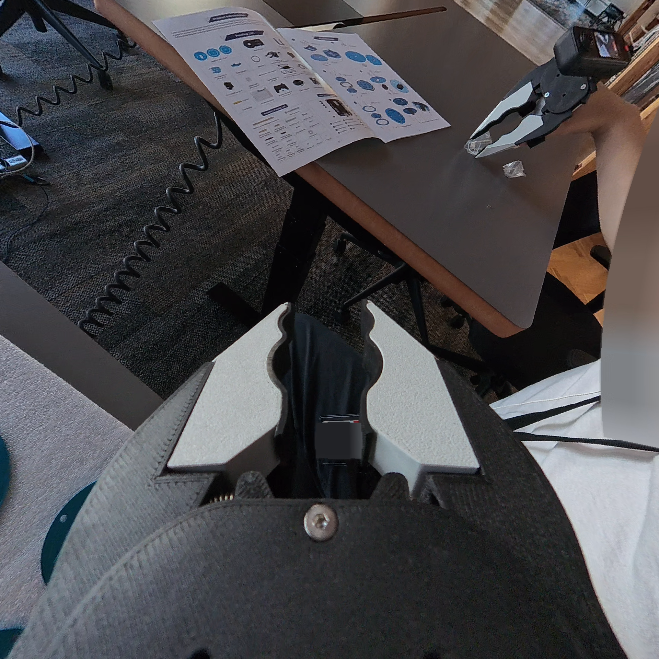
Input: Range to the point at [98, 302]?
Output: Around 0.703 m.
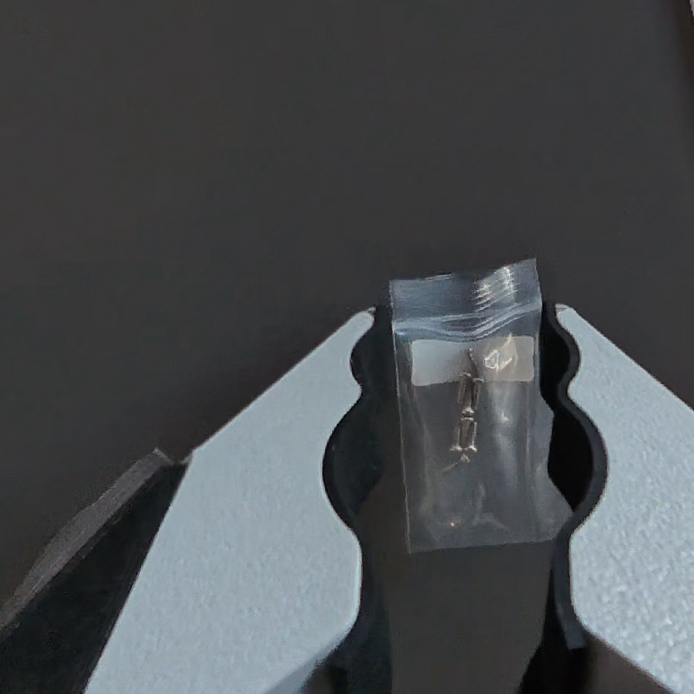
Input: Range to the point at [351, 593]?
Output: Around 0.076 m.
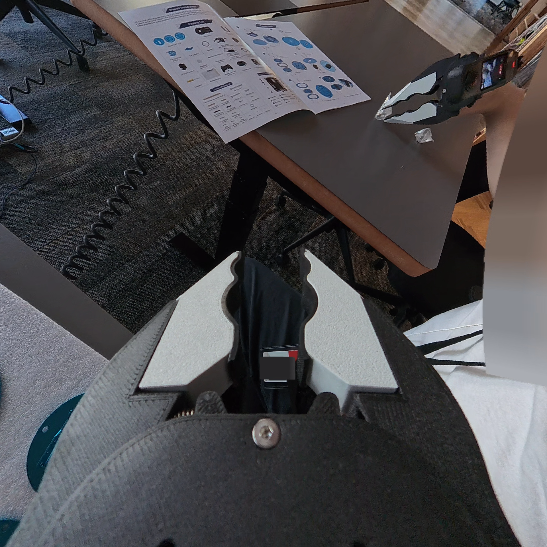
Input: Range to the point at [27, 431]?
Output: Around 0.196 m.
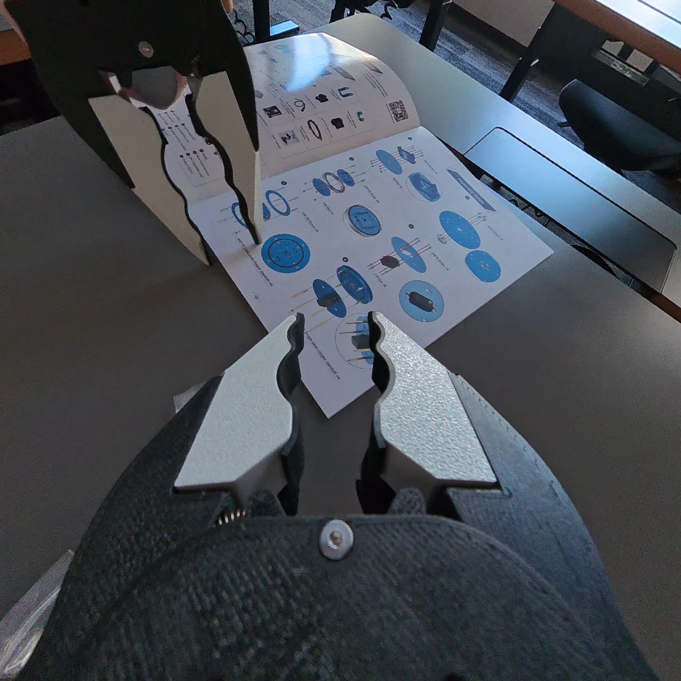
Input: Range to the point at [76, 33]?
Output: Around 0.126 m.
